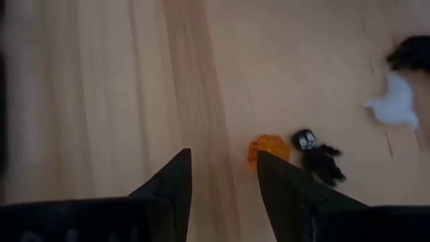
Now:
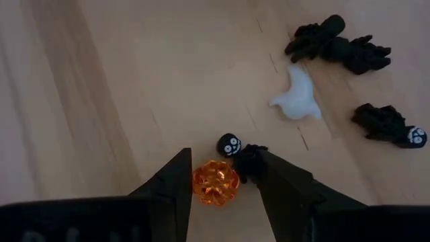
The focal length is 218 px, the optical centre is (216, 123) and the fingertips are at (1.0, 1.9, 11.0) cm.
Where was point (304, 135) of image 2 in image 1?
[391, 142]
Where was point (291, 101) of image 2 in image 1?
[385, 107]
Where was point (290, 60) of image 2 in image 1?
[391, 66]
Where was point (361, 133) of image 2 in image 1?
out of view
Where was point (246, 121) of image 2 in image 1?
[336, 120]
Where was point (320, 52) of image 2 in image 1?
[426, 64]
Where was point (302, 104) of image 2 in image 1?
[396, 111]
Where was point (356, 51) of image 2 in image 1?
out of view
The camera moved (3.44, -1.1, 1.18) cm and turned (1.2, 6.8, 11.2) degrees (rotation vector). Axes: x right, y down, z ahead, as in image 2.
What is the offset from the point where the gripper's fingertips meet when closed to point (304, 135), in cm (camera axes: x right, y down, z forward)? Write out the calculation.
Match in image 1: (391, 142)
Lens distortion: small
With the camera's turn undone = (391, 142) rotated by (-1.2, -6.8, -11.2) degrees = (353, 116)
Shift in x = 353 - 304 = 49 px
Pixels from centre = 353 - 216 = 137 px
Depth = (focal length × move right - pixels from centre × move ahead) / shift = (218 × 3.44 - 137 × 1.18) / 49 = (749.92 - 161.66) / 49 = 588.26 / 49 = 12.0 cm
Right of the camera = (x - centre x) × depth / focal length = (304 - 216) × 12.0 / 218 = 4.8 cm
Down from the camera = (y - centre y) × depth / focal length = (135 - 123) × 12.0 / 218 = 0.7 cm
Offset = (right, down, depth) - fingertips = (4.8, 0.7, 12.0) - (1.0, 1.9, 11.0) = (3.8, -1.2, 1.0) cm
Would the fingertips close on that exact spot? maybe
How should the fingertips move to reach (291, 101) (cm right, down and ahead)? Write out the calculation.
Match in image 1: (385, 107)
Lens distortion: small
With the camera's turn undone = (385, 107) rotated by (-1.2, -6.8, -11.2) degrees = (341, 85)
Shift in x = 341 - 291 = 50 px
Pixels from centre = 341 - 216 = 125 px
Depth = (focal length × move right - pixels from centre × move ahead) / shift = (218 × 3.44 - 125 × 1.18) / 50 = (749.92 - 147.5) / 50 = 602.42 / 50 = 12.0 cm
Right of the camera = (x - centre x) × depth / focal length = (291 - 216) × 12.0 / 218 = 4.1 cm
Down from the camera = (y - centre y) × depth / focal length = (101 - 123) × 12.0 / 218 = -1.2 cm
Offset = (right, down, depth) - fingertips = (4.1, -1.2, 12.0) - (1.0, 1.9, 11.0) = (3.1, -3.1, 1.0) cm
Would the fingertips close on that exact spot? no
